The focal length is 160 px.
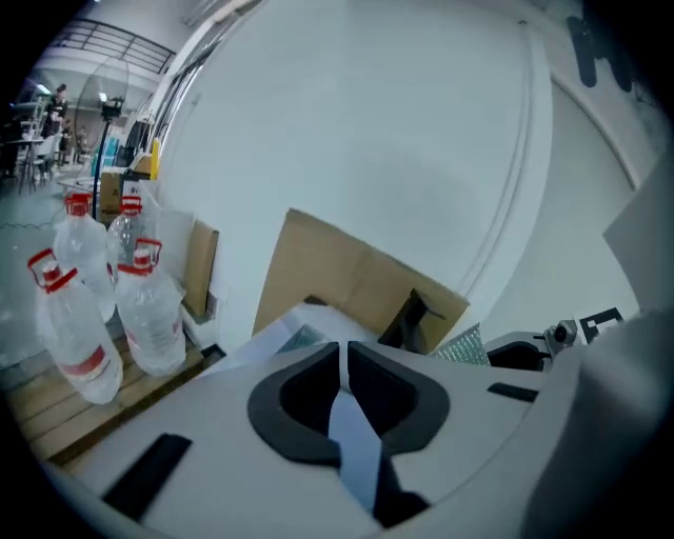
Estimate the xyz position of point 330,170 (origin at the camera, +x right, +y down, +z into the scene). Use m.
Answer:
(-0.028, -0.304, 0.453)

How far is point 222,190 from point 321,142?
47.5 centimetres

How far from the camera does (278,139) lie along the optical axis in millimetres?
483

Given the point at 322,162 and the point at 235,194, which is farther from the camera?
the point at 235,194

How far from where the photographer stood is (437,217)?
15.57 inches

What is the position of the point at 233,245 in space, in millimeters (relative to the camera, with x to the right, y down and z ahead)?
(-428, -86, 572)

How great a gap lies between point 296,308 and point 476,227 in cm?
54.7

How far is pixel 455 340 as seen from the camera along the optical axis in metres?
0.127

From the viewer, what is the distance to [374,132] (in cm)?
40.2

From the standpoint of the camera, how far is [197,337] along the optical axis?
0.604 meters

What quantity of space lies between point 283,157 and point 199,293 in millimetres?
696

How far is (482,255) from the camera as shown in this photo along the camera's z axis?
0.370 metres

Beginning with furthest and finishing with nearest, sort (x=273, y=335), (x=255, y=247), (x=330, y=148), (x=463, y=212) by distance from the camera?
(x=255, y=247) → (x=330, y=148) → (x=463, y=212) → (x=273, y=335)

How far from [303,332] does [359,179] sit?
0.446 metres

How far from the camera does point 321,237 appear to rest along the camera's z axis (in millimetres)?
460

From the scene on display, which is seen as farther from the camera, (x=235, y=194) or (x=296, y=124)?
(x=235, y=194)

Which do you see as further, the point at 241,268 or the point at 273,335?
the point at 241,268

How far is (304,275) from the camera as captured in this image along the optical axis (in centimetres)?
48.6

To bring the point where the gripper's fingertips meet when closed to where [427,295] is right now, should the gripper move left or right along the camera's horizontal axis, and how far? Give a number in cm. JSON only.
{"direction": "right", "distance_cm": 23.2}

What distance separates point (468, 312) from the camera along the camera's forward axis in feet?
1.303

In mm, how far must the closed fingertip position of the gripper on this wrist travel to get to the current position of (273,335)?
237

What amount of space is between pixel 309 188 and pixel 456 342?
0.520 metres

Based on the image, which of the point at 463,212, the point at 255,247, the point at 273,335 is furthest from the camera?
the point at 255,247

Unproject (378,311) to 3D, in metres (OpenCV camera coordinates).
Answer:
(0.113, 0.126, 0.438)

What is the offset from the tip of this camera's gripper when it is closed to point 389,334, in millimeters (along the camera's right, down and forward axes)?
(129, 131, 297)

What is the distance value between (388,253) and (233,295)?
2.058 ft

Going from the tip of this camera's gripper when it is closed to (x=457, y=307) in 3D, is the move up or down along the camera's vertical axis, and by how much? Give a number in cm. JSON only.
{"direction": "down", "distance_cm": 6.6}
